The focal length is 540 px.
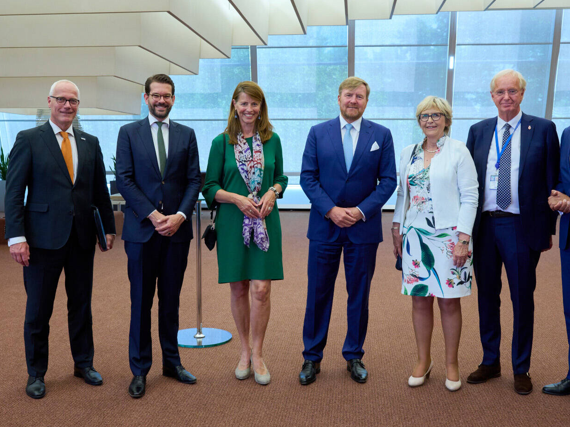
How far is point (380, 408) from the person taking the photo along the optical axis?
2.89 metres

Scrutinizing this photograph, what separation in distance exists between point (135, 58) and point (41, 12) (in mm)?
2498

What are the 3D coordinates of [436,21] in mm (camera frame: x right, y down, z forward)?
(3400, -4312, 12008)

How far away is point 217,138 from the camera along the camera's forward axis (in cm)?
320

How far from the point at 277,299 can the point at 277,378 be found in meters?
1.90

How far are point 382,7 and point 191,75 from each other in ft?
20.4

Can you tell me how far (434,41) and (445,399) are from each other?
10.7m

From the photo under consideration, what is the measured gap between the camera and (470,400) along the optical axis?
9.71 feet

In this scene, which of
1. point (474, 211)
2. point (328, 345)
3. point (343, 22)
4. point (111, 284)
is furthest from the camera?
point (343, 22)

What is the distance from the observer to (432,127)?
2.99 m

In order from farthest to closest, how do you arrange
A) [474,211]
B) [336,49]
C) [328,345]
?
[336,49], [328,345], [474,211]

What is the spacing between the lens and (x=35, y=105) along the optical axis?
28.1 ft

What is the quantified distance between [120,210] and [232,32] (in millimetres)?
4285

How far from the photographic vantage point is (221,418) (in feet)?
9.18

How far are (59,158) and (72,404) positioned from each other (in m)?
1.34

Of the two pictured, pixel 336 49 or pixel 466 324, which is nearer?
pixel 466 324

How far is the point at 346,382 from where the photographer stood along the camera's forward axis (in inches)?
128

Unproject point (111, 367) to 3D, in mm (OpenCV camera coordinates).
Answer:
(-1103, 984, 3547)

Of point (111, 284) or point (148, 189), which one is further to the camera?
point (111, 284)

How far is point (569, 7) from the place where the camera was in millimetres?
7866

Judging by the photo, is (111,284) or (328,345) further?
(111,284)

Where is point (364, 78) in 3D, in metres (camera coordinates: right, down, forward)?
(1.91, -3.23, 12.93)

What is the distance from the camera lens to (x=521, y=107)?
12650 mm
